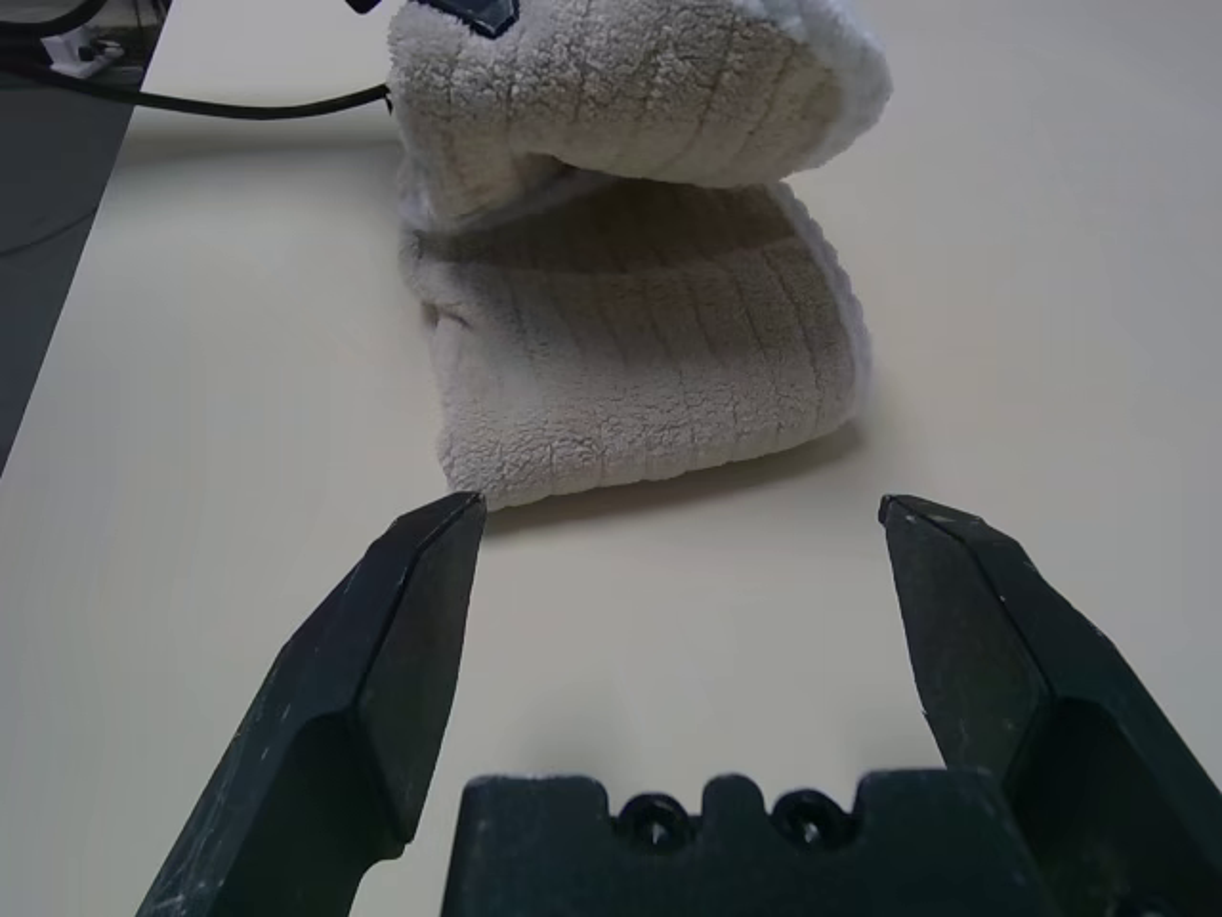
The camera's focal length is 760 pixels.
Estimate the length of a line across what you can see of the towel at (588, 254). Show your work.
Real size ≈ 15.3 cm
Edge pixels: (403, 254), (833, 254)
Size in the image = 833 − 403 = 430 px
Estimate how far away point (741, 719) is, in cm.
19.0
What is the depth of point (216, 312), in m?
0.28
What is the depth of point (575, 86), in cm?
17.7
